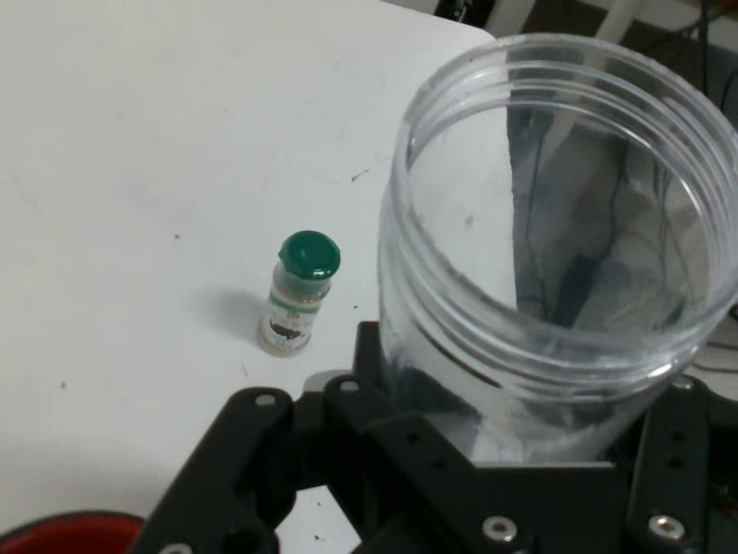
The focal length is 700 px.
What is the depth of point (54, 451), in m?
0.426
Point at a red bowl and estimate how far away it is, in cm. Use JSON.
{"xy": [83, 531], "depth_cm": 35.2}
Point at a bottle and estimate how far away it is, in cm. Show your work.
Position in the image: (308, 262)
Opposite edges: (272, 283), (321, 303)
Apparent size = √((321 - 272)² + (303 - 283)²) = 53 px
Actual size ≈ 3.3 cm
Depth = focal length × actual size / apparent size = 700 × 3.3 / 53 = 43.6 cm
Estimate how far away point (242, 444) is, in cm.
12.5
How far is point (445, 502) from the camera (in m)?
0.101
